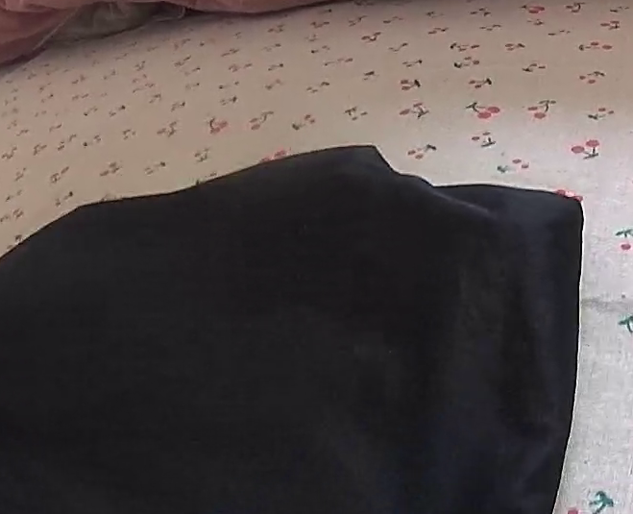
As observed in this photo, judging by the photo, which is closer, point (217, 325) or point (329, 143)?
point (217, 325)

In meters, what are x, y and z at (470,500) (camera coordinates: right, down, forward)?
(0.035, 0.053, 0.150)

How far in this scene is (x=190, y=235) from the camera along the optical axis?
0.247m

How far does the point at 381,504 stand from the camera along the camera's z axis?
152 millimetres

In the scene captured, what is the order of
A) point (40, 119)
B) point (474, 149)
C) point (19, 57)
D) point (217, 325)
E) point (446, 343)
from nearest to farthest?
point (446, 343)
point (217, 325)
point (474, 149)
point (40, 119)
point (19, 57)

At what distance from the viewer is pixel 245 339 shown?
8.01 inches

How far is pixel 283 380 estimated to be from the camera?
0.188 m

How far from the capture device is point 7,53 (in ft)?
2.285

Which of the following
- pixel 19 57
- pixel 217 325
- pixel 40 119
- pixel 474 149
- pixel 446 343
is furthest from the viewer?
pixel 19 57

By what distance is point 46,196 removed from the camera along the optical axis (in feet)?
1.323

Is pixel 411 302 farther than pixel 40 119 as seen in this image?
No

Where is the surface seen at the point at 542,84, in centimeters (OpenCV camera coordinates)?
(11.2, -9.0, 34.1)

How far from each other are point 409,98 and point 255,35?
0.201 meters

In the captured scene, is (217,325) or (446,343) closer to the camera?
(446,343)

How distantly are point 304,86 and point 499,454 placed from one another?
292 mm

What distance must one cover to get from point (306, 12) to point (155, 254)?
34.4cm

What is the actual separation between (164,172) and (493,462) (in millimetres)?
268

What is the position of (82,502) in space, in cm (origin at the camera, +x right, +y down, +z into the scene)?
(-6.3, 6.4, 17.5)

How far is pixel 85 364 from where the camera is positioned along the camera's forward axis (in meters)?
0.211

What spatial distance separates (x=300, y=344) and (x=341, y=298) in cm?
1.9

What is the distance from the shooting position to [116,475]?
179 millimetres

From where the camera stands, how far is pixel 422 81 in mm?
374

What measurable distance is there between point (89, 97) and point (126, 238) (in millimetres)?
308
